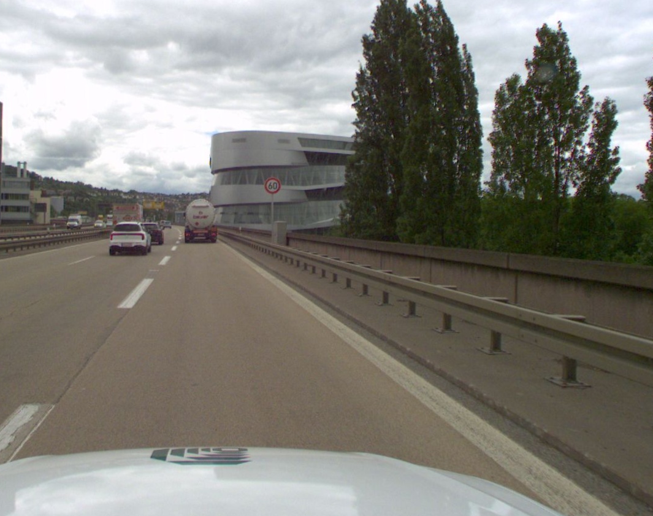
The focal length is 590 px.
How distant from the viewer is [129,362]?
650 centimetres

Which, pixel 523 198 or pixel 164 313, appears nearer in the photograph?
pixel 164 313

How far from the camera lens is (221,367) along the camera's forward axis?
6354 mm

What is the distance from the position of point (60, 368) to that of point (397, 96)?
43.6m

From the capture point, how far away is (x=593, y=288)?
24.3 ft

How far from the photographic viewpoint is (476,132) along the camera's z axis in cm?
3812

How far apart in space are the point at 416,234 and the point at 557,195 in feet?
33.7

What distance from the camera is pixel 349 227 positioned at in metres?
49.5

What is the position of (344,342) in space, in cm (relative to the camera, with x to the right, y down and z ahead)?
(13, 107, 800)

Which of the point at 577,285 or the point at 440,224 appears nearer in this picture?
the point at 577,285

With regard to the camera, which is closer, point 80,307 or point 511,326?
point 511,326

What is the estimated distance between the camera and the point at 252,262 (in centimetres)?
2354

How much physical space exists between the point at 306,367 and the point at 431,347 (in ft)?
5.63

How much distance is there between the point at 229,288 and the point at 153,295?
2.06 meters

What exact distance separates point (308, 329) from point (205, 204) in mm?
36715

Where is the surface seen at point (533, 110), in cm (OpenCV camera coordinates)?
(906, -681, 3008)

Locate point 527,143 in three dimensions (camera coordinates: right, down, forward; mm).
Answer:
(8197, -4952, 28109)

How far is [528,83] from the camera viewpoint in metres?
29.1

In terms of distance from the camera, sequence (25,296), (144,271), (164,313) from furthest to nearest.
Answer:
(144,271) → (25,296) → (164,313)

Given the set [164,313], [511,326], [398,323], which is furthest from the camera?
[164,313]

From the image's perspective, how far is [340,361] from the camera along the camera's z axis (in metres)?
6.92

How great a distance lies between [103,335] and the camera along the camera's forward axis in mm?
7870

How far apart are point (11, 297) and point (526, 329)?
1024 cm
